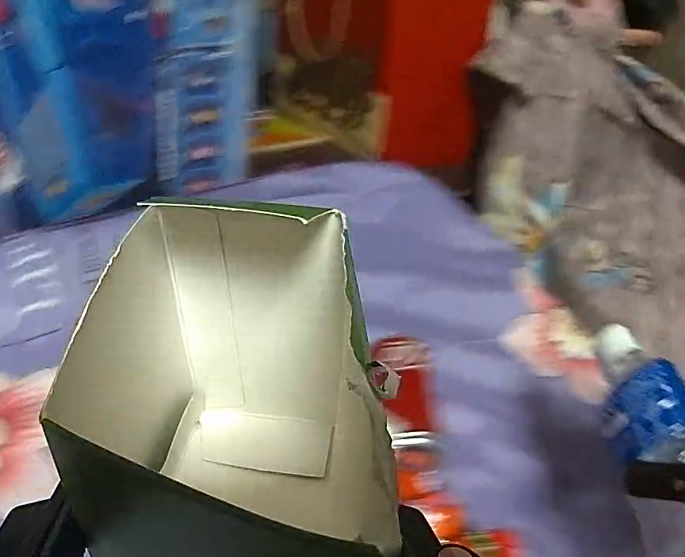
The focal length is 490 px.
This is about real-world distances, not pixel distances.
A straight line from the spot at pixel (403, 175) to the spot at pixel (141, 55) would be 33 cm long.
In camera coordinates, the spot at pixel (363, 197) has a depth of 55 cm.
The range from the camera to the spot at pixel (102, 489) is 7 cm.
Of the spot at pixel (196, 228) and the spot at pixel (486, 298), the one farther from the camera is the spot at pixel (486, 298).
